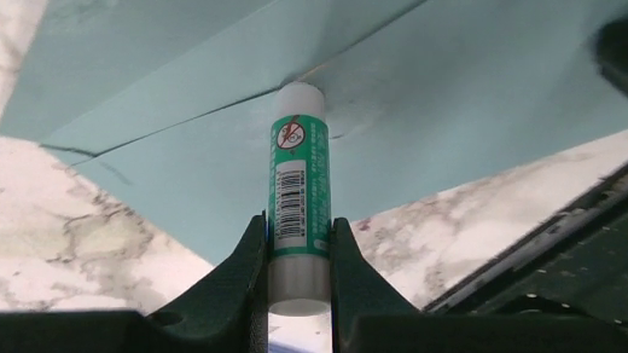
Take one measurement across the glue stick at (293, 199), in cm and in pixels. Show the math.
Real size ≈ 1.8 cm
Endpoints: (269, 199), (330, 199)
Apparent size = 330 - 269 = 61 px
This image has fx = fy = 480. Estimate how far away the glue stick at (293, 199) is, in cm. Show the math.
Distance from the camera = focal length * real size / apparent size = 480 * 1.8 / 61 = 14.2 cm
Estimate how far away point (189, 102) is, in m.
0.176
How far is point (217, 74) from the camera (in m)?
0.166
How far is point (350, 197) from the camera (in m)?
0.215
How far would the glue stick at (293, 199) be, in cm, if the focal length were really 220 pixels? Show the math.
Distance from the camera = focal length * real size / apparent size = 220 * 1.8 / 61 = 6.5 cm
